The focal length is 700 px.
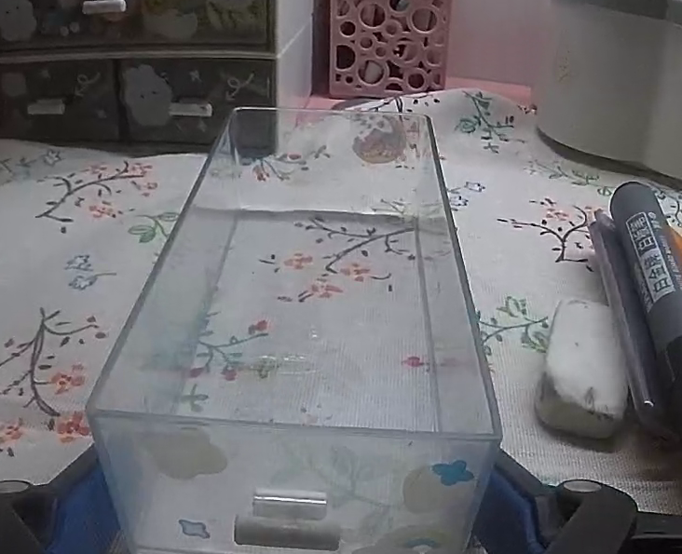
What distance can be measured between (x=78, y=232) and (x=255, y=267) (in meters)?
0.071

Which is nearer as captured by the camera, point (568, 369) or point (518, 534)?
point (518, 534)

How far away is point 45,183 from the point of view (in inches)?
10.76

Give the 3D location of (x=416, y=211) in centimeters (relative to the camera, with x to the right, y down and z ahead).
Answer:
(2.7, -2.4, 25.3)

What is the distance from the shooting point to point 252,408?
0.177 meters

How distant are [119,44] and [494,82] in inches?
9.92

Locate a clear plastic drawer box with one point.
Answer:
[160,293]

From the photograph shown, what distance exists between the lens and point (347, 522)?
0.385 ft

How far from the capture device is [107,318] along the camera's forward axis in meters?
0.203

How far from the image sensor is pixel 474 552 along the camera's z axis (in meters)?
0.140

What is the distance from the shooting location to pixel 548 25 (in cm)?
32.1

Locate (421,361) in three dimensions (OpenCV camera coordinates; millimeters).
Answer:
(23, 24, 196)

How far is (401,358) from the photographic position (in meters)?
0.197

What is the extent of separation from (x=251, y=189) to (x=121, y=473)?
0.157 metres

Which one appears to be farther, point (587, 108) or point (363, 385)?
point (587, 108)

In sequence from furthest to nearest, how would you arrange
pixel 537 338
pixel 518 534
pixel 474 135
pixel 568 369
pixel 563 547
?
pixel 474 135 > pixel 537 338 > pixel 568 369 > pixel 518 534 > pixel 563 547

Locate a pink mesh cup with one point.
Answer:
(390,12)

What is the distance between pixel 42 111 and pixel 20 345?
15.9 cm

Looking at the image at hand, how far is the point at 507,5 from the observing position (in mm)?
411
